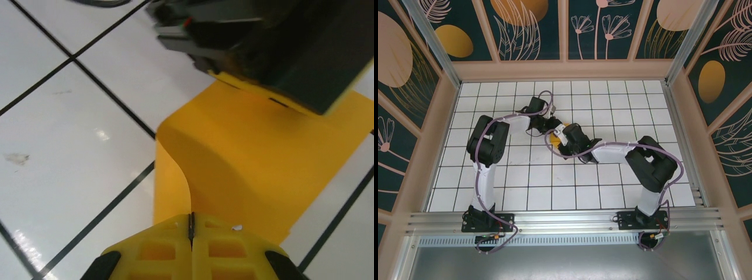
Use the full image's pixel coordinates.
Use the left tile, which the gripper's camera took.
Q1. Can you tell me whether point (x=225, y=28) or point (x=67, y=205) is closer to the camera?
A) point (x=225, y=28) B) point (x=67, y=205)
A1. A)

Q2. what depth is the white grid tiles at (x=52, y=134) at
A) 1.6 inches B) 5.9 inches C) 3.8 inches D) 2.5 inches
A2. B)

Q3. Report the depth value at point (x=253, y=25).
A) 1.7 inches B) 2.9 inches
A3. B)

Q4. How much distance separates the camera from point (x=327, y=181)?
A) 5.4 inches B) 9.3 inches C) 3.1 inches
A4. A)

Q5. How far away does point (x=141, y=208) sit from the point where this was shot?
A) 5.3 inches B) 3.4 inches C) 8.1 inches D) 12.5 inches
A5. A)

